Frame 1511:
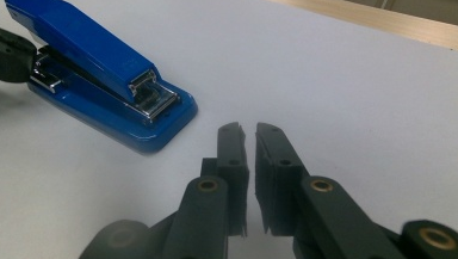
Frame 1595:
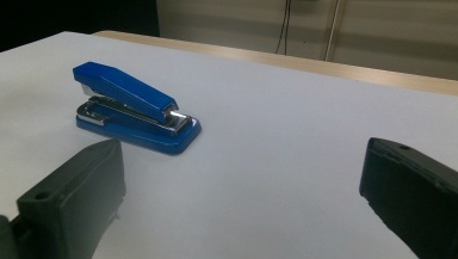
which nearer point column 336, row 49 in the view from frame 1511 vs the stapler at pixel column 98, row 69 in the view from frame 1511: the stapler at pixel column 98, row 69 in the view from frame 1511
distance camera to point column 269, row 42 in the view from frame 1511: 9in
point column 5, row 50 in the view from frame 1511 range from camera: 6in
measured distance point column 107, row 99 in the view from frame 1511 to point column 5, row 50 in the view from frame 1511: 3in
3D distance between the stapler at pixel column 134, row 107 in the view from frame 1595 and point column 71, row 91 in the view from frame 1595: 6in
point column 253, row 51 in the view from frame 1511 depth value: 9in
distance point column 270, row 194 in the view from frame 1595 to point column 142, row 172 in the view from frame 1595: 4in
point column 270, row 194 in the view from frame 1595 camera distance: 8in
